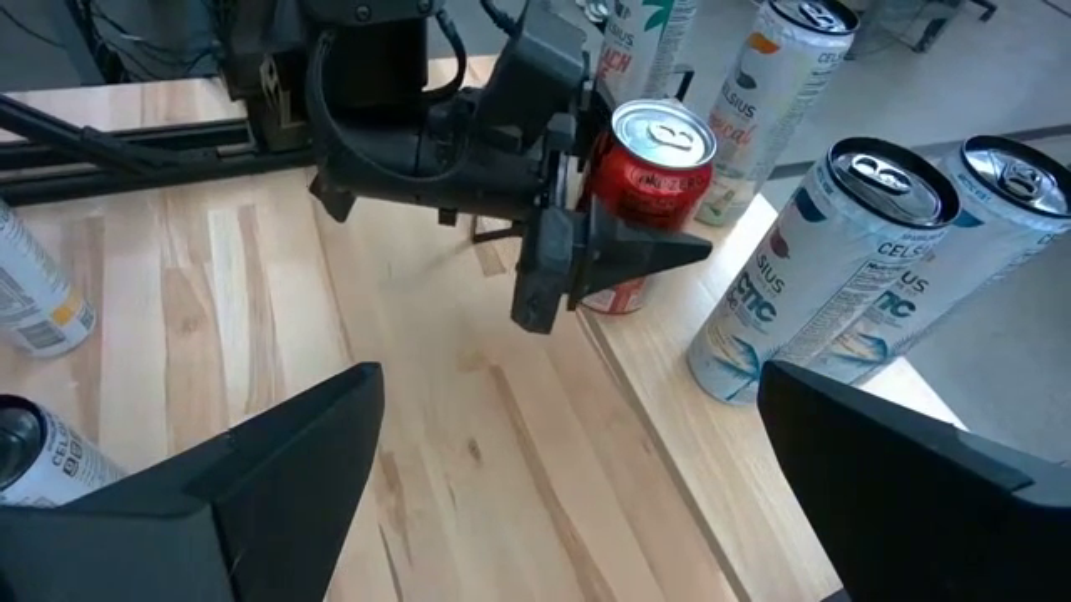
- Tap the pale can @ x=872, y=209 on its left side, camera view. Does the pale can @ x=872, y=209 end up closer or farther, relative to the lid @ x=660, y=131?
1. farther
2. closer
- 1.
- In which direction, right or left, would the pale can @ x=872, y=209 travel across the frame if it were taken away from the middle?
1. right
2. left
- 1.
